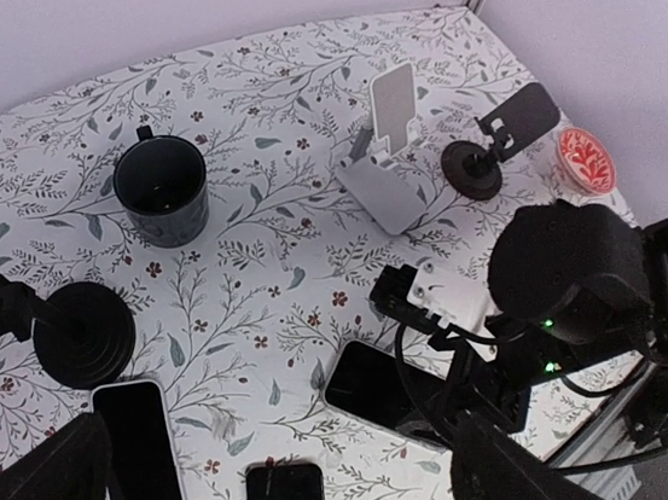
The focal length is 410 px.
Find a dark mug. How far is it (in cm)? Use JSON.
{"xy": [158, 181], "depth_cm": 43.7}
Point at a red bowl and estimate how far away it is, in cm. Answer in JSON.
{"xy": [584, 155], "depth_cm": 51.0}
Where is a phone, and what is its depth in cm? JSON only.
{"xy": [285, 493], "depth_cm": 32.9}
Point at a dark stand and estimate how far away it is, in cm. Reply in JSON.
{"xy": [529, 112], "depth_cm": 40.9}
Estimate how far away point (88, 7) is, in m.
0.447
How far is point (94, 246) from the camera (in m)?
0.427
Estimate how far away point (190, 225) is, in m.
0.398
